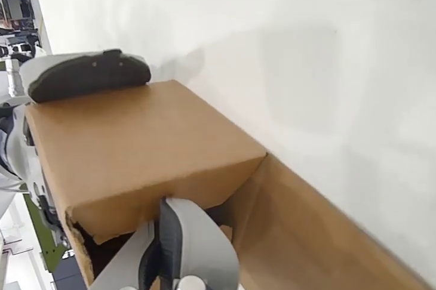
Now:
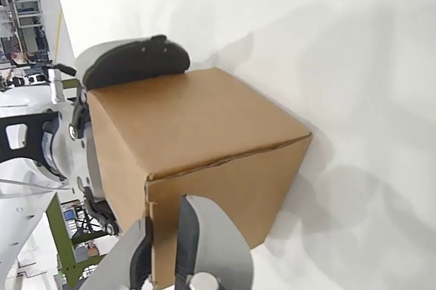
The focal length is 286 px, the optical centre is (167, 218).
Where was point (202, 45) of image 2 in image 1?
[161, 48]
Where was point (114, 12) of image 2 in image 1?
out of view
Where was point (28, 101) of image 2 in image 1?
out of view
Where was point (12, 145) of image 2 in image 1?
out of view
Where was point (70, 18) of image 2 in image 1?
out of view
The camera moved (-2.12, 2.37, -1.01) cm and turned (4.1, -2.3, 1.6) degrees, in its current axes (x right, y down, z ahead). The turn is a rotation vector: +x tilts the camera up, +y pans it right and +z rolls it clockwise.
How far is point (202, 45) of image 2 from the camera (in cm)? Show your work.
Match in image 1: (161, 48)
Lens distortion: small
Without the rotation = (161, 48) rotated by (-4.1, 2.3, -1.6) degrees = (168, 75)
Parallax in x = 168 - 202 = -34 px
Pixels from centre = 168 - 167 = 1 px
Depth = (focal length × move right - pixels from centre × move ahead) / parallax = (286 × (-2.12) - 1 × (-1.01)) / (-34) = (-606.32 - (-1.01)) / (-34) = -605.31 / (-34) = 17.8 cm
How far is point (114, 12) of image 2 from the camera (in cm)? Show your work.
Match in image 1: out of view, so can't triangulate
Depth ≈ 29.2 cm
